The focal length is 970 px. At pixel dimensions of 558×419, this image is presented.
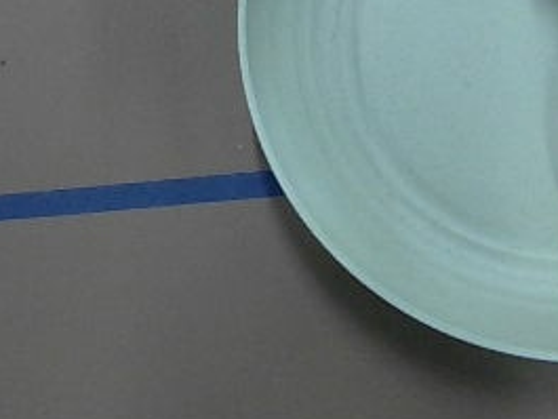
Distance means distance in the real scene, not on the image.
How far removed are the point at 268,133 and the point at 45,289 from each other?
0.11m

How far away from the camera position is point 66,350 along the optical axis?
381 mm

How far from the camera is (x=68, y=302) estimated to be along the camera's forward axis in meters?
0.38

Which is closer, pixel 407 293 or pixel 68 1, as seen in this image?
pixel 407 293

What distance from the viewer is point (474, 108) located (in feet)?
1.15

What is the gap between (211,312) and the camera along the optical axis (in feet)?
1.22

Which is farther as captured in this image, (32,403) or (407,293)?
(32,403)

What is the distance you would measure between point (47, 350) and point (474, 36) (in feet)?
0.66

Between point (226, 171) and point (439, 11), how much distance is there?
0.10 metres

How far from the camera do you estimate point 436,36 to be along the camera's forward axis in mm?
352

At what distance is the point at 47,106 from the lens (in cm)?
38.4

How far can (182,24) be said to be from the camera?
1.229ft

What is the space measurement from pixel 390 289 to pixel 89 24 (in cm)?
15.9

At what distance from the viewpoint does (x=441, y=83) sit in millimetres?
351

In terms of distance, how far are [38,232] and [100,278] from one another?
0.101ft

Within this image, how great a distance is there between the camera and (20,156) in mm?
385

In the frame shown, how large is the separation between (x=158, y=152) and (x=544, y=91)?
14.6cm

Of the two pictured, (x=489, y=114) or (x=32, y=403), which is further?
(x=32, y=403)

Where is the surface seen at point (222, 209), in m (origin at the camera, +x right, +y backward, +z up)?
(-0.022, -0.371, 0.000)

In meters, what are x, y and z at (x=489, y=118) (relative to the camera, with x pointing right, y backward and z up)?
(0.076, -0.349, 0.033)

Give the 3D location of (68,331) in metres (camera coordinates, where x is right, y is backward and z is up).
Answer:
(-0.081, -0.381, -0.046)
